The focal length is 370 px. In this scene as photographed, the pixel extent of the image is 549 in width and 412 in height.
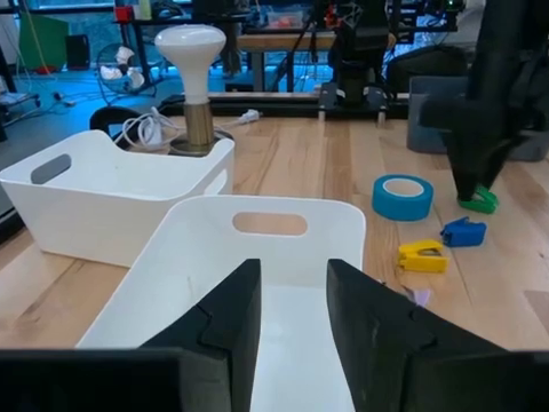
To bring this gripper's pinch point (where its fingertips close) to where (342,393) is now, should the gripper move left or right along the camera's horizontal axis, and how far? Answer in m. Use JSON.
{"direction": "right", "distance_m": 0.035}

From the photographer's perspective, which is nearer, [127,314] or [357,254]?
[127,314]

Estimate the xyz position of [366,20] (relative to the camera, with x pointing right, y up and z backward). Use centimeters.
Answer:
(14.6, 29.5, -59.2)

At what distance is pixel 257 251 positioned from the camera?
294 millimetres

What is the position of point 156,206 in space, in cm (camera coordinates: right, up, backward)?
(-9.0, 0.0, -27.8)

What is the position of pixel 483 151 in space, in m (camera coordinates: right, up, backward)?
(0.199, 0.052, -0.358)

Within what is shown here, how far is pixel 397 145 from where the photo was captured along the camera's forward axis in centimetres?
57.6

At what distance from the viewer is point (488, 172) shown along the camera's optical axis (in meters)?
0.402

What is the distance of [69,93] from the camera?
4.004m

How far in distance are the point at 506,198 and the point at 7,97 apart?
427.8 centimetres

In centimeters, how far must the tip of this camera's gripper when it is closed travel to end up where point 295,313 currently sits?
18.2

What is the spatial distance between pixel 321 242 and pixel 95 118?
0.534 m

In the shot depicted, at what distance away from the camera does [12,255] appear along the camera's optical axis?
352mm

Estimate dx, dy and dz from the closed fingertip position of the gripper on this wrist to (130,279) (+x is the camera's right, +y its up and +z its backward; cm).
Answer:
(-8.8, -2.1, -9.6)

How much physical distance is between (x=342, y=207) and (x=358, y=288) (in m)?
0.183

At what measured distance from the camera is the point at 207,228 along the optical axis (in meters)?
0.285

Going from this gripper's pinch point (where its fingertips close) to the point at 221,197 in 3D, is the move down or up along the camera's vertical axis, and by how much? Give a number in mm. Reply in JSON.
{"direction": "up", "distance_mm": 27}

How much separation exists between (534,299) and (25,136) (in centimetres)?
378.9

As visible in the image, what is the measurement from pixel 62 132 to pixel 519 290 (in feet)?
11.993

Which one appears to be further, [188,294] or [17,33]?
[17,33]

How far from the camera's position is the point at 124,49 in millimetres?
3507

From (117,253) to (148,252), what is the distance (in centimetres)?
11.5

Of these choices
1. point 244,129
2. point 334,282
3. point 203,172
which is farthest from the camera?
point 244,129

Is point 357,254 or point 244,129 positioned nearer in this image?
point 357,254

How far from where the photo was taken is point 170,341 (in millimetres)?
59

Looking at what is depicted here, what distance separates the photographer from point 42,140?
3.064 metres

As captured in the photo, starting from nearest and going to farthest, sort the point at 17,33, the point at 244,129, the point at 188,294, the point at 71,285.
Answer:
the point at 188,294
the point at 71,285
the point at 244,129
the point at 17,33
